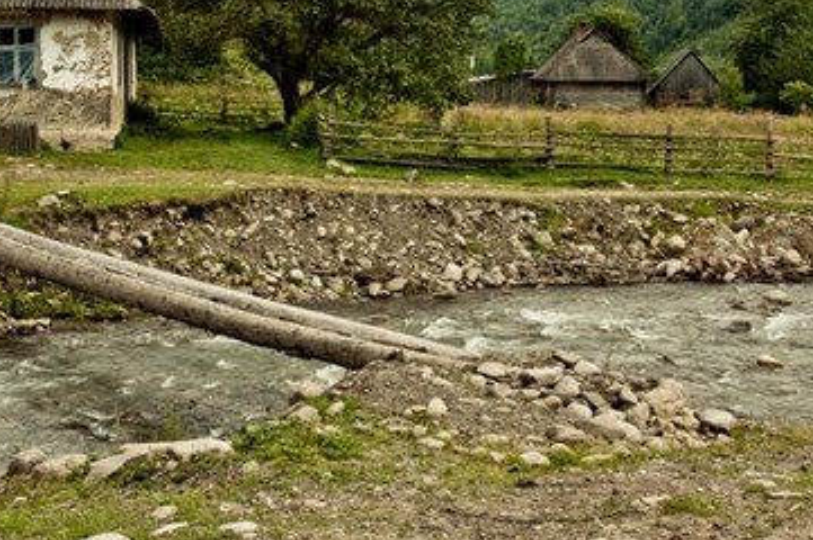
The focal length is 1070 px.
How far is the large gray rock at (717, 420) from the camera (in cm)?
1041.4
